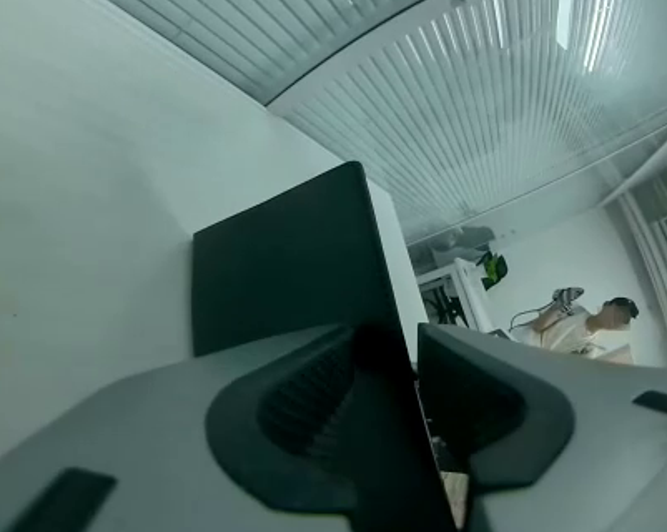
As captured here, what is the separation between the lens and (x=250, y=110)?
309mm

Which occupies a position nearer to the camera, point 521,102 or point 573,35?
point 573,35

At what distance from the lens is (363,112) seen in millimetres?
410

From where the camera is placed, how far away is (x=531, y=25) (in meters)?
0.211

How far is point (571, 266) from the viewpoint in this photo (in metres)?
2.380

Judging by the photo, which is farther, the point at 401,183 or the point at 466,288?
the point at 466,288

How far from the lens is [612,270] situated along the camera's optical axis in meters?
2.097

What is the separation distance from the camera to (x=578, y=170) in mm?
859

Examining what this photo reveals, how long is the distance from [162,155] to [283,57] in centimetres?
22.1

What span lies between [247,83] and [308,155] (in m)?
0.151

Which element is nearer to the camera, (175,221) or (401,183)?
(175,221)

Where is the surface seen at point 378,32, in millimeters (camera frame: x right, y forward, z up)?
(44, 232, 298)

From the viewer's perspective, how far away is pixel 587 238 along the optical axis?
2212mm

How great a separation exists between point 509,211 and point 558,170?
51.6 cm

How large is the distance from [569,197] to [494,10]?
1.935 m

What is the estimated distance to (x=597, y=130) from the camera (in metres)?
0.534

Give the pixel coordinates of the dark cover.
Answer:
(296, 266)

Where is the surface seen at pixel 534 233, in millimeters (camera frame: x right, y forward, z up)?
(2531, 2537, 305)
